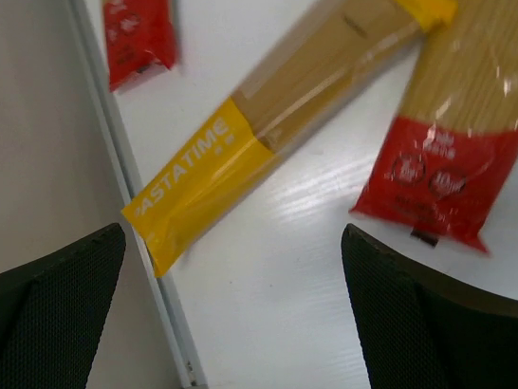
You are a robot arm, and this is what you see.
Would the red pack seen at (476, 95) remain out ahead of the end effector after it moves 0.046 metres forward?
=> yes
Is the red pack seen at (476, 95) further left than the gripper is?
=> no
